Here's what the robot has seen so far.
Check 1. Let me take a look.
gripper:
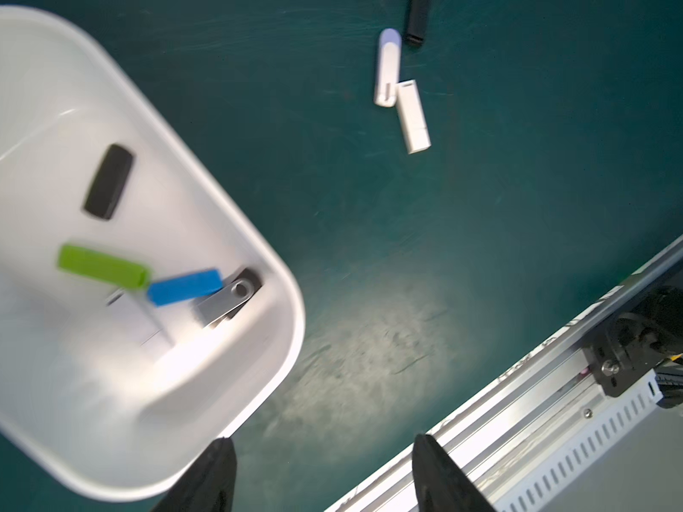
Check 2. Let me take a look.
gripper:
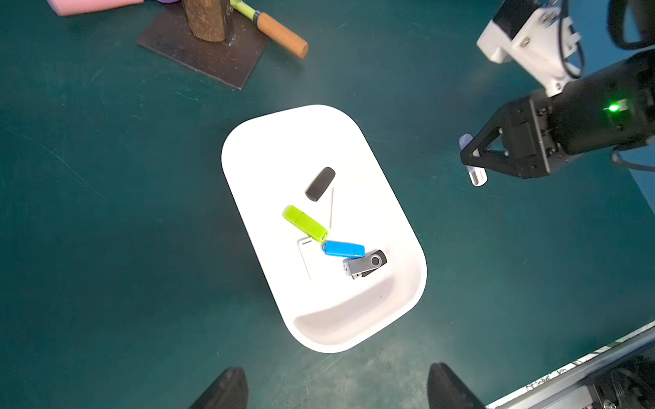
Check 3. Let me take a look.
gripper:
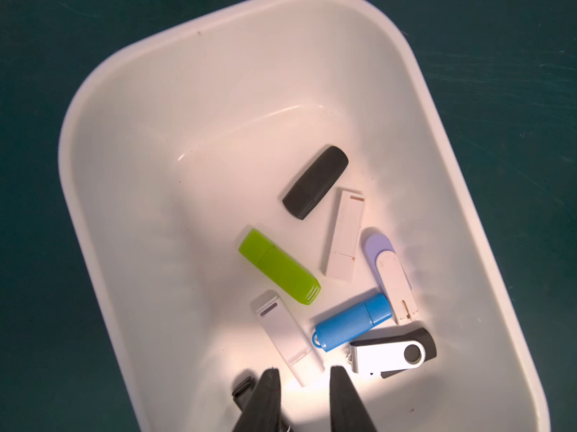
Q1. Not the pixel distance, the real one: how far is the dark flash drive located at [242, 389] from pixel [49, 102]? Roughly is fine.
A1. 9 inches

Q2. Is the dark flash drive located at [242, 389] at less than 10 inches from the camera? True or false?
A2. true

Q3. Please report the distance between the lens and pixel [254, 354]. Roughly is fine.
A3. 6 inches

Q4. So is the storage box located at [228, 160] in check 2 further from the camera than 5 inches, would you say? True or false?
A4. true

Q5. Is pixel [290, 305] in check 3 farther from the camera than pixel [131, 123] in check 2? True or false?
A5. false

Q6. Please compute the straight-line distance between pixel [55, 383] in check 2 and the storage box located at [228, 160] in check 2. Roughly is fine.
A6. 9 inches

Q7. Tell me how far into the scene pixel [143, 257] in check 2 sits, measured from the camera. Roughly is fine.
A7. 11 inches

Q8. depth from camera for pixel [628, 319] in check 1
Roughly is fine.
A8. 12 inches

